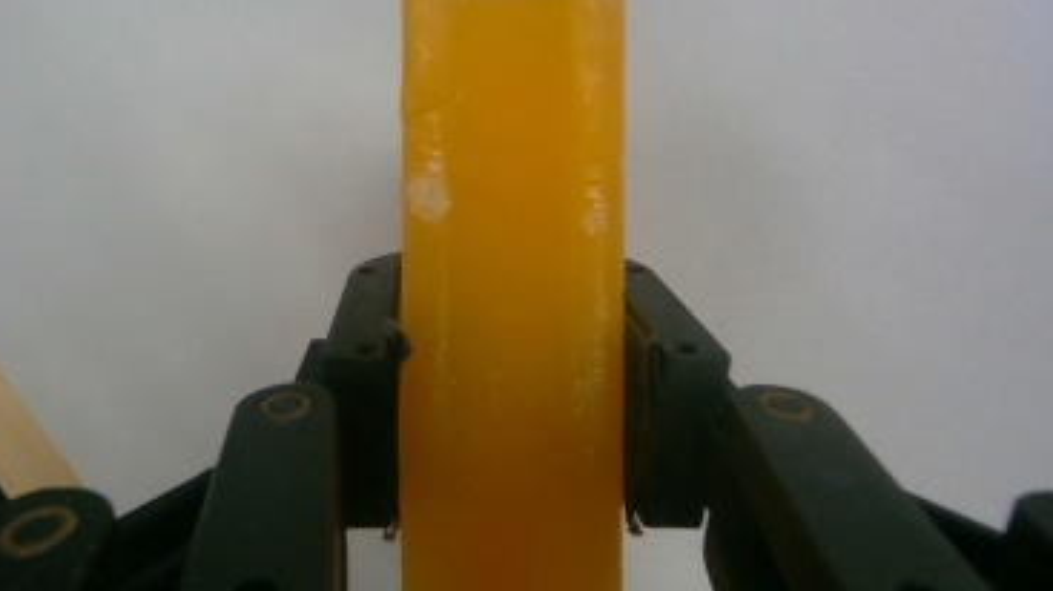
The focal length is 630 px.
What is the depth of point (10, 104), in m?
0.191
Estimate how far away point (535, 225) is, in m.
0.077
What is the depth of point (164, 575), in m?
0.061
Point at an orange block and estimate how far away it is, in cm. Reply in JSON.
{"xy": [509, 314], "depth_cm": 7.8}
